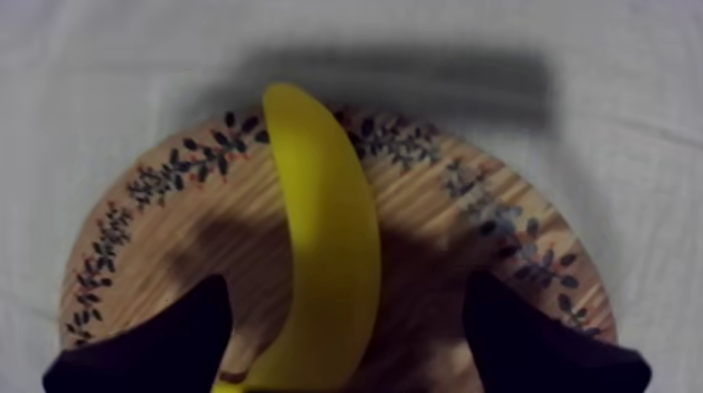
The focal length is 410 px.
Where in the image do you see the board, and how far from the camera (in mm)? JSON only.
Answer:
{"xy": [137, 230], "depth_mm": 174}

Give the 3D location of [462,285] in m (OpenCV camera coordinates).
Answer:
(0.042, 0.037, 0.164)

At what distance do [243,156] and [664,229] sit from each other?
20.4cm

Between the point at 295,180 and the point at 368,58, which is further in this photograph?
the point at 368,58

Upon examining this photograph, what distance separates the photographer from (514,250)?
159 mm

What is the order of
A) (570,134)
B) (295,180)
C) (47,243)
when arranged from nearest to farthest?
(295,180)
(570,134)
(47,243)

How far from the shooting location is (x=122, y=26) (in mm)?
182

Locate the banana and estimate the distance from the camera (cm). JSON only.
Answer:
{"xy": [318, 241], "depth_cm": 13.9}

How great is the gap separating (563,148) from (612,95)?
0.040m

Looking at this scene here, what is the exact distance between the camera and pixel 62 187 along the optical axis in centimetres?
18.5

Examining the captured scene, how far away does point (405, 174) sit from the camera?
6.42 inches

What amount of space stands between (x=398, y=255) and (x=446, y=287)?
25mm

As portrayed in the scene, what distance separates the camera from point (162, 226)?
0.570 feet

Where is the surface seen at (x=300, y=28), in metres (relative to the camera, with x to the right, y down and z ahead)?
(-0.029, -0.078, 0.175)

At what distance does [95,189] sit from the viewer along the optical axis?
18.2cm

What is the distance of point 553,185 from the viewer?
0.166m

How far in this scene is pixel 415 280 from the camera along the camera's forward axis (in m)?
0.167

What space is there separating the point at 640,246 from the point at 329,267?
0.147m
